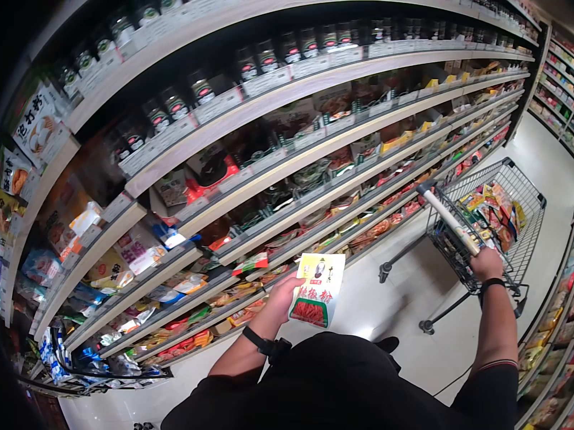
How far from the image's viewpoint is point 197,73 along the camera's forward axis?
1.078ft

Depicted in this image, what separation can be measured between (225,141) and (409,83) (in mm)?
657

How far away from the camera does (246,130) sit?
0.585 metres

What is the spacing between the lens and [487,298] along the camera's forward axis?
304 millimetres

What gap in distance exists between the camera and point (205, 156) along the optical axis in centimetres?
54.7

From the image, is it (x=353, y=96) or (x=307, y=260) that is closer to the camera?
(x=307, y=260)

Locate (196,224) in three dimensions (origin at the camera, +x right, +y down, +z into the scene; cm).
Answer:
(-24.2, 2.3, 55.2)

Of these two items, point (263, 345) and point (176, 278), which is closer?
point (263, 345)

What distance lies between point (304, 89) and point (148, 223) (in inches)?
21.99

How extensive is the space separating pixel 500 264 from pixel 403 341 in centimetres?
108.5

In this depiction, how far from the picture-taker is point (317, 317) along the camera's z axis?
38.5 cm

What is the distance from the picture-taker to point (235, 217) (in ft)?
2.375

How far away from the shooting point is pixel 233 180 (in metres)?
0.540

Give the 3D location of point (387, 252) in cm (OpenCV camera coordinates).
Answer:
(73.2, 27.5, 148.4)

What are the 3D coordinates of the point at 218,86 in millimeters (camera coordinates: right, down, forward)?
(-170, -300, 438)

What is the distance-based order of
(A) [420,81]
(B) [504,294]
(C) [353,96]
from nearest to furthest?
(B) [504,294] → (C) [353,96] → (A) [420,81]

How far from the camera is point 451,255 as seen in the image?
0.869 m

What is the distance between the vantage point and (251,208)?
0.723m

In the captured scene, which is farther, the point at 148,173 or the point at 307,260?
the point at 307,260

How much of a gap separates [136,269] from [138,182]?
1.258 feet

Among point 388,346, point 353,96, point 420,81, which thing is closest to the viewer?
point 353,96

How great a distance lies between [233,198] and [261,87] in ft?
0.938

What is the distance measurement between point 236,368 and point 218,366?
4.7cm
